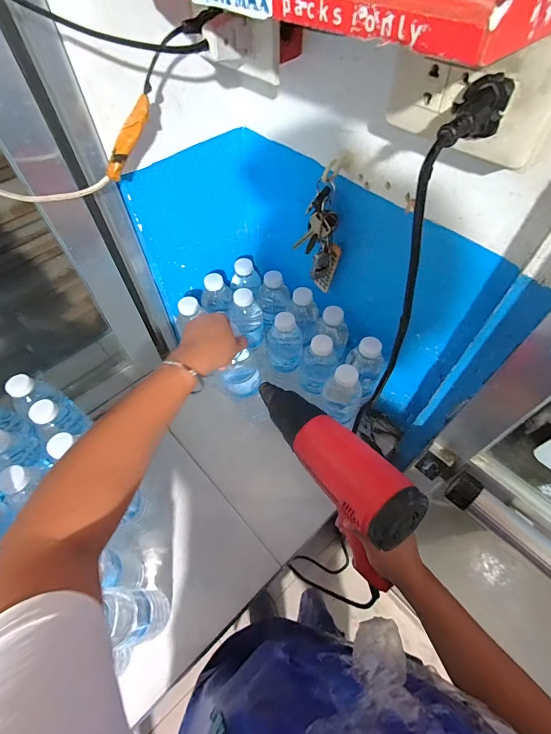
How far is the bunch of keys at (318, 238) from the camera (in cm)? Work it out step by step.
Opposite edges: (332, 176), (324, 292)
Physical span ≈ 15.9 cm
Span in the image = √((332 − 324)² + (292 − 176)²) = 116 px
Focal length ≈ 350 px
Distance from the camera = focal length × physical span / span in the image = 350 × 15.9 / 116 = 48.0 cm
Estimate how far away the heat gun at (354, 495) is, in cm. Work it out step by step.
Opposite edges: (269, 383), (387, 591)
Physical span ≈ 31.5 cm
Span in the image = √((387 − 269)² + (591 − 383)²) = 239 px
Distance from the camera = focal length × physical span / span in the image = 350 × 31.5 / 239 = 46.1 cm
